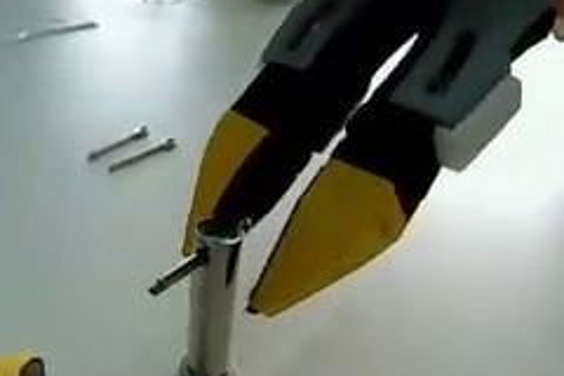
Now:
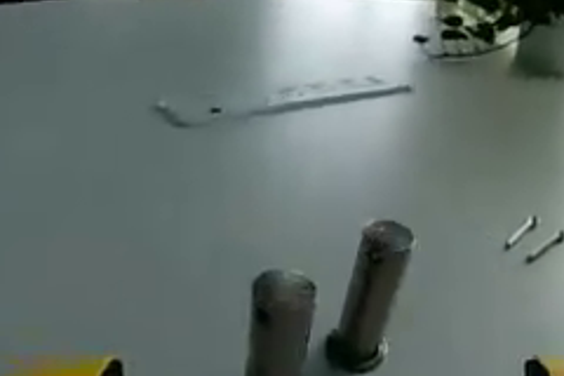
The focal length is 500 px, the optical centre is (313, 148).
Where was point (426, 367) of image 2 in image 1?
out of view
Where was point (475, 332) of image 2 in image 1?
[1, 240]
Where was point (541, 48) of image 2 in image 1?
out of view
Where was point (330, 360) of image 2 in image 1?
out of view
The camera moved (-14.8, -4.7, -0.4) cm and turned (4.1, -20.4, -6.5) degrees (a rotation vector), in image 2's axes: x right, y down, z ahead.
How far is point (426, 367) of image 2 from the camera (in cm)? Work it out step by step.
In image 1: out of view, so can't triangulate
Depth ≈ 20.0 cm
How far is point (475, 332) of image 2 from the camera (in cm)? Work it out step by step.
In image 1: (1, 240)
Lens distortion: too large to triangulate
Depth ≈ 22.3 cm
